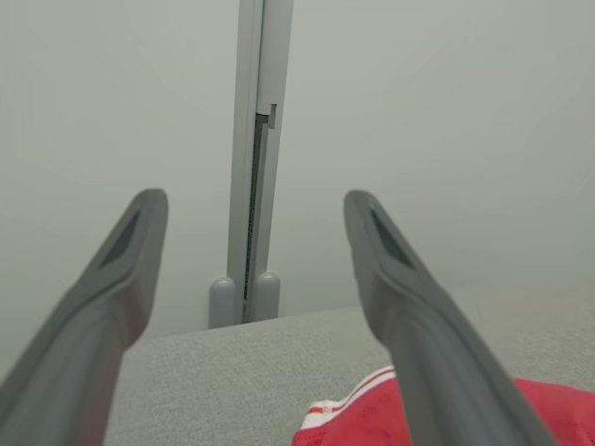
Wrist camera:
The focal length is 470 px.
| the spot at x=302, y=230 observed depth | 28 inches |
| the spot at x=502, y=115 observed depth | 29 inches |
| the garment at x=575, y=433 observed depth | 7 inches |
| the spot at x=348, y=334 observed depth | 16 inches |
